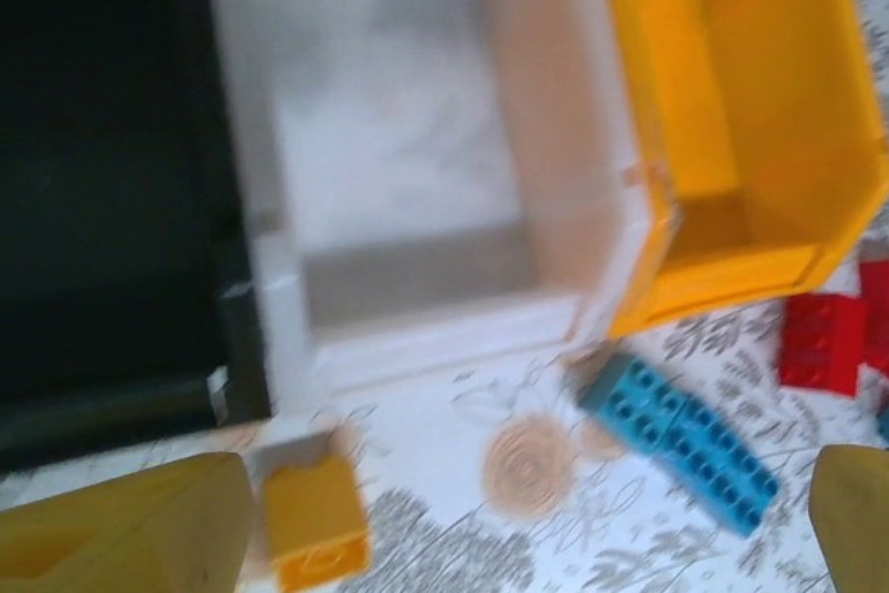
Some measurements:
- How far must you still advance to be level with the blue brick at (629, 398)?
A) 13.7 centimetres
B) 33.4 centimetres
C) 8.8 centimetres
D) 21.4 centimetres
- A
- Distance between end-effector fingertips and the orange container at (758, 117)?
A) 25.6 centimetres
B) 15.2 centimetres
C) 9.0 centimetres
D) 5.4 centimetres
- A
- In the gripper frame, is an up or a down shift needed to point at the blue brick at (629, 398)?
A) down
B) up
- A
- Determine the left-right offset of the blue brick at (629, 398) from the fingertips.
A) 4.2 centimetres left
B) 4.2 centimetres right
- B
